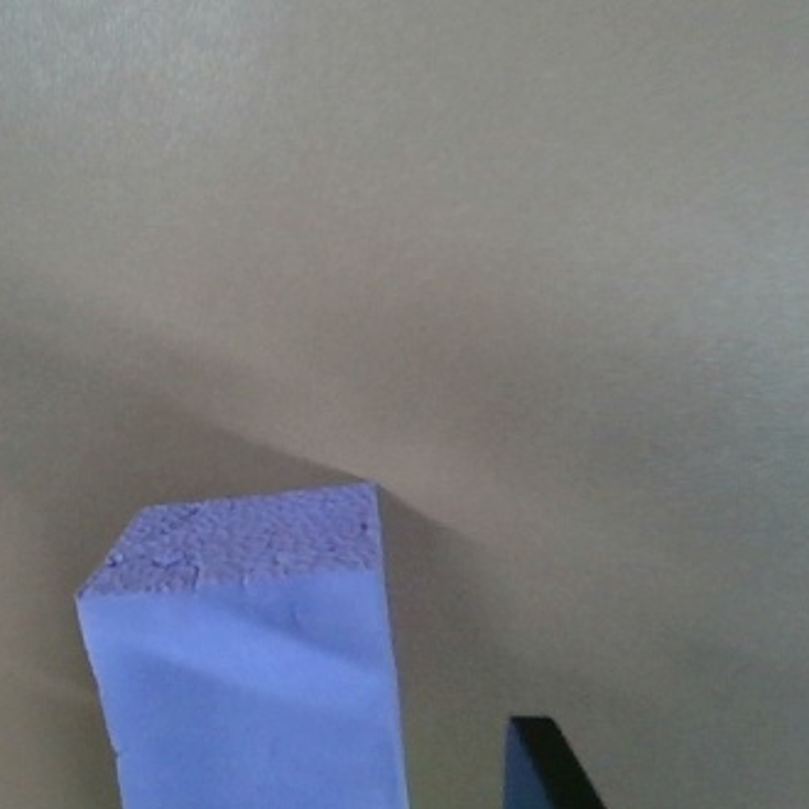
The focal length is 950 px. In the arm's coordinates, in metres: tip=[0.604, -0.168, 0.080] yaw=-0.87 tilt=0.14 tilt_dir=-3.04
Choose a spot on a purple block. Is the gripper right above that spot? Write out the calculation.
Purple block: at (234, 616)
Where the gripper would land: (246, 686)
Error right in the picture ≈ -0.002 m
Error up in the picture ≈ 0.015 m
Picture right, in the arm's axes = (cos(yaw), sin(yaw)) = (cos(-0.87), sin(-0.87)) = (0.645, -0.764)
Picture up, in the arm's axes = (-sin(yaw), cos(yaw)) = (0.764, 0.645)
Move = error right × picture right + error up × picture up = -0.002 × (0.645, -0.764) + 0.015 × (0.764, 0.645) = (0.010, 0.011) m
Target = tip + move = (0.604, -0.168) + (0.010, 0.011) = (0.614, -0.157) m
Length of the move = √(0.010² + 0.011²) = 0.015 m
Lined up (within 0.02 m)? 0.015 < 0.02, so yes
